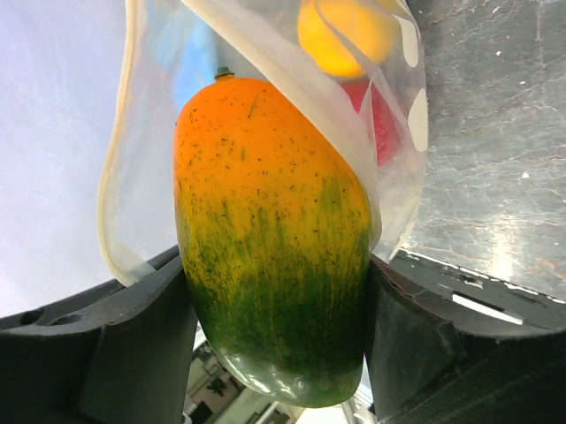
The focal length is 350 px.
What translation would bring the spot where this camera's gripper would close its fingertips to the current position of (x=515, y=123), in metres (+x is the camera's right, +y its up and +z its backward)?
(0.171, 0.083, -0.100)

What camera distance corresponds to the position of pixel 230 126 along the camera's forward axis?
0.318 ft

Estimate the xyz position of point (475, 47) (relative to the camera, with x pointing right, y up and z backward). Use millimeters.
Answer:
(135, 116, -240)

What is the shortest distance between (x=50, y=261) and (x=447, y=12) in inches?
27.11

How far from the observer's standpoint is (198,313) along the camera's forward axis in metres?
0.117

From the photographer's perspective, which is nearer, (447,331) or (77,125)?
(447,331)

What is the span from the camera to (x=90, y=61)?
579 mm

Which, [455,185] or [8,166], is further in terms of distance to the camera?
[8,166]

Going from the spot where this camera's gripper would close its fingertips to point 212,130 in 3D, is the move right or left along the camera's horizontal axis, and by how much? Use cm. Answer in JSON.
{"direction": "left", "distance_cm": 1.8}

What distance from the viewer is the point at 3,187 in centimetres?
54.2

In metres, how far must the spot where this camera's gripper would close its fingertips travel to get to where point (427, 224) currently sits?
0.266

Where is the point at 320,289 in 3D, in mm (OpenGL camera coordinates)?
(11, -22, -101)

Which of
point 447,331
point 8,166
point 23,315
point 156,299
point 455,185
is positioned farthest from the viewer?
point 8,166

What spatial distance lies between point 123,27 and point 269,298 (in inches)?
26.39

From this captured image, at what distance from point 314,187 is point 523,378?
0.061 meters

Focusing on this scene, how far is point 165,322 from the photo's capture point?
0.095 meters

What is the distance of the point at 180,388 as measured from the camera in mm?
111

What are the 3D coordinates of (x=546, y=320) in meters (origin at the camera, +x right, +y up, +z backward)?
(0.255, -0.103, -0.329)

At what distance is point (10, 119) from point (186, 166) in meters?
0.595

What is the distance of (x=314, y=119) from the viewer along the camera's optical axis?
0.325 feet

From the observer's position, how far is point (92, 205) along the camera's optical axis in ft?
2.098

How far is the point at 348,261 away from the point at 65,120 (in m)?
0.634

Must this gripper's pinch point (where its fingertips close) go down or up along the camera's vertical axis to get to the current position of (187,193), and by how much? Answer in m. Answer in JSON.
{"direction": "up", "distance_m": 0.022}

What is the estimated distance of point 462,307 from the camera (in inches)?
3.30

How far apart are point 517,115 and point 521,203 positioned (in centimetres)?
7.7

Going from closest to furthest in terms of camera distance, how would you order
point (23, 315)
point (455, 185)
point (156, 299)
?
point (156, 299) < point (23, 315) < point (455, 185)
